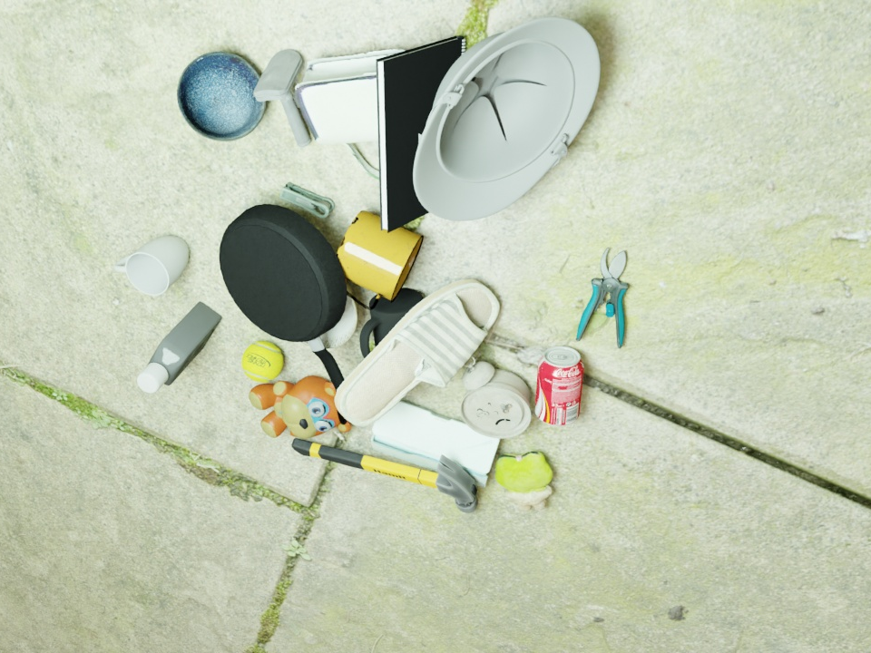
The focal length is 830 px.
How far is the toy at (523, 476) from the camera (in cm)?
131.1
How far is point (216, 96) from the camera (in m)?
1.071
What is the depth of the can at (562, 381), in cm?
118.8
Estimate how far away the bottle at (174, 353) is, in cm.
128.9
